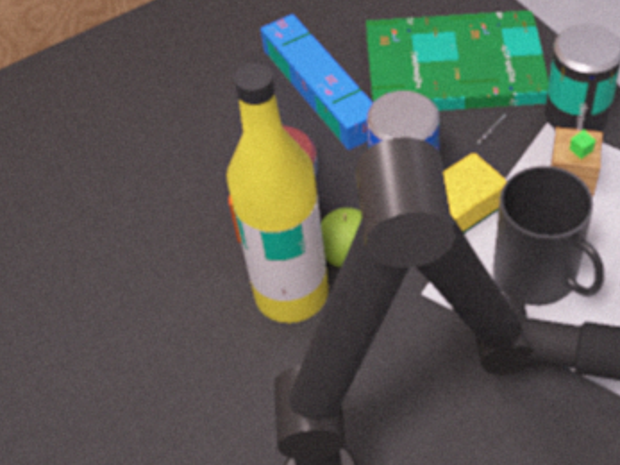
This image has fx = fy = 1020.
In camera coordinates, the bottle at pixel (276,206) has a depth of 0.893 m.
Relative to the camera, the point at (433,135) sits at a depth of 1.042 m.
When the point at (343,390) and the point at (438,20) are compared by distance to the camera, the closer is the point at (343,390).
